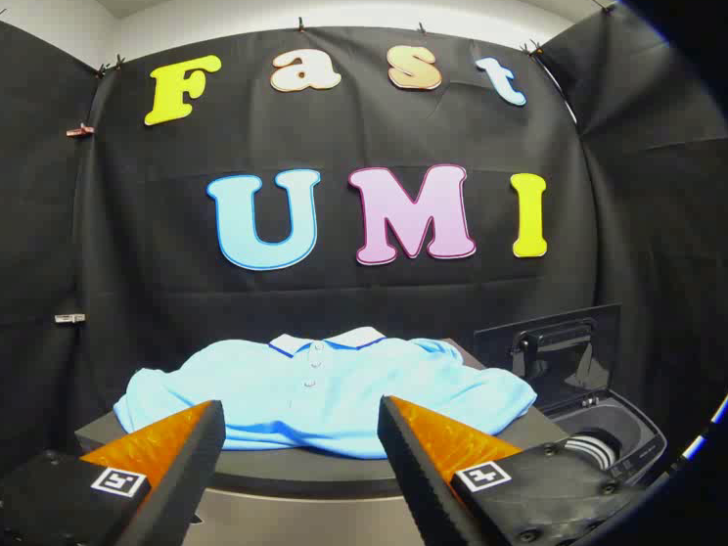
In camera coordinates, the light blue polo shirt at <319, 391> has a depth of 0.257 m.
Comparing how far the spot at pixel <527, 294> and the grey platform at <295, 467> are from the camera, the nearer is the grey platform at <295, 467>.
Of the spot at pixel <309, 446> and the spot at pixel <147, 176>, the one farther from the camera is the spot at pixel <147, 176>.
The estimated depth of the spot at pixel <73, 144> from the camera is 0.680 m.
From the viewpoint of this photo, the spot at pixel <117, 121> is 0.771 m away.
